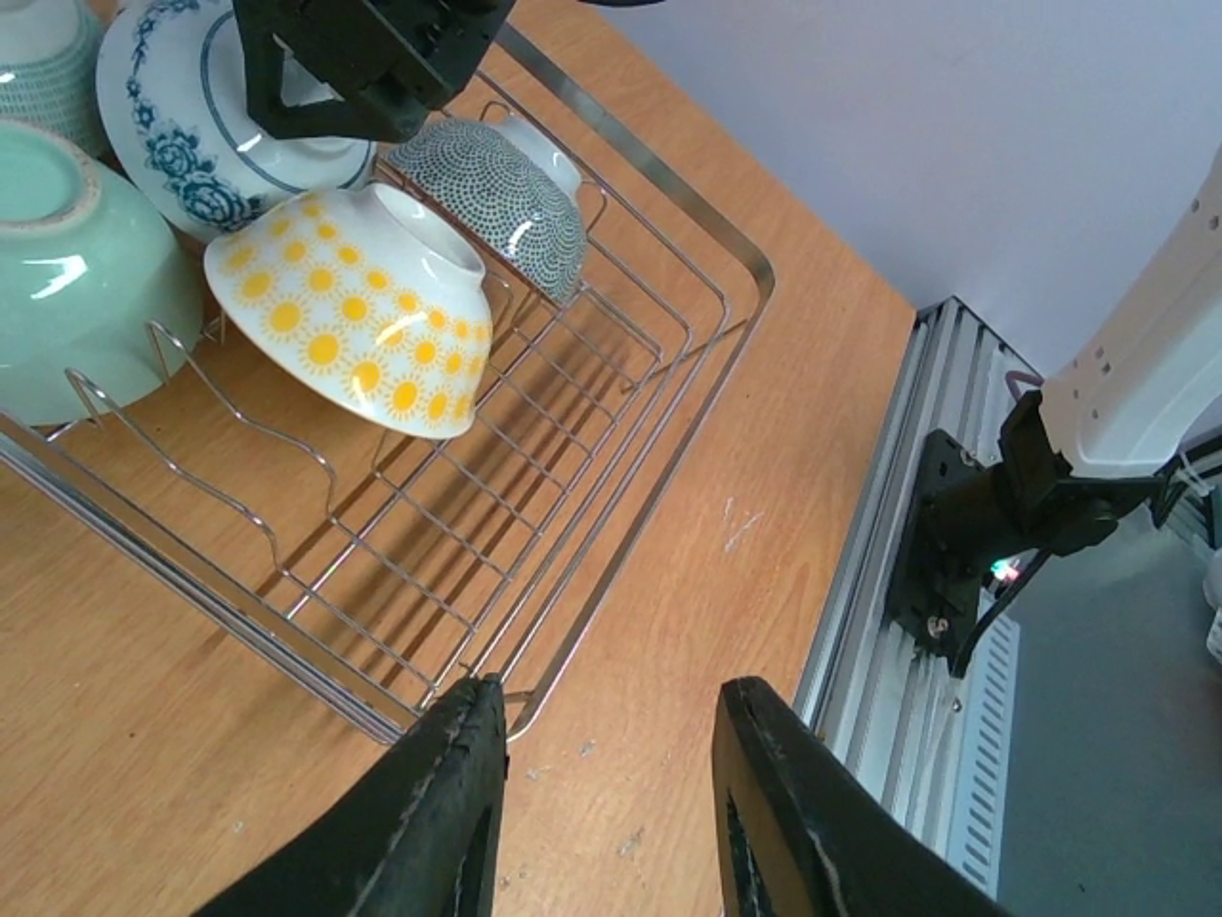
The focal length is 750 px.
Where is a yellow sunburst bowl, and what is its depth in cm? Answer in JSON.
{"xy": [354, 287], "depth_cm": 25.6}
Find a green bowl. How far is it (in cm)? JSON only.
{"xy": [96, 266], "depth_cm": 25.5}
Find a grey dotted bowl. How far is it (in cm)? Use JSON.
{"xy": [455, 161], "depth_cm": 32.6}
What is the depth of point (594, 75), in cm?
61.8
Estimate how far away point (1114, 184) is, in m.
0.638
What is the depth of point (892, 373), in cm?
63.8
